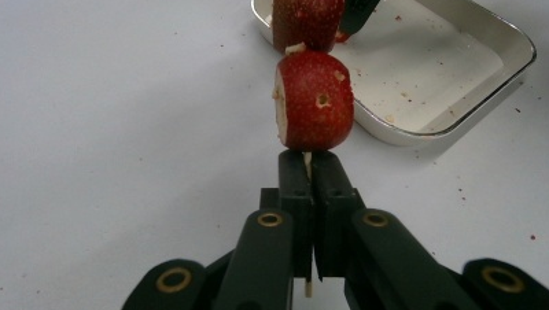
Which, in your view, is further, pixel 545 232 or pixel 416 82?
pixel 416 82

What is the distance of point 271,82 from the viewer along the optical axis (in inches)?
7.05

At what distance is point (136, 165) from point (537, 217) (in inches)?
7.77

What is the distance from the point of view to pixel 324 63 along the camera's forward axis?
80 millimetres

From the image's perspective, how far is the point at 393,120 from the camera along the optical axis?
16.8 centimetres

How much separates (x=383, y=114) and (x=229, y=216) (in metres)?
0.103

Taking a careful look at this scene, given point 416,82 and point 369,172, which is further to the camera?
point 416,82

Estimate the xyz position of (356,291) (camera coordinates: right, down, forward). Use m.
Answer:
(0.019, 0.031, 0.068)

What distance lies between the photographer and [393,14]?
8.93 inches

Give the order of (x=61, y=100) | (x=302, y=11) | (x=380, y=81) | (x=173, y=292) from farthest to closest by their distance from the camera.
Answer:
1. (x=380, y=81)
2. (x=61, y=100)
3. (x=302, y=11)
4. (x=173, y=292)

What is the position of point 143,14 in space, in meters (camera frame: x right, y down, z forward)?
(-0.090, -0.097, 0.203)

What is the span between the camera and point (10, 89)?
0.521ft

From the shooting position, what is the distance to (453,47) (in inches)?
8.36

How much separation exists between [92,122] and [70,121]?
11 mm

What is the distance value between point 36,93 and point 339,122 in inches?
6.53

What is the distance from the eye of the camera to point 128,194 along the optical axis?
0.133 metres

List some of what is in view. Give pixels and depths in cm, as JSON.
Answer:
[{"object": "thin wooden skewer", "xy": [308, 168], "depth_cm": 9.0}]

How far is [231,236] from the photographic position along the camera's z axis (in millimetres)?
127
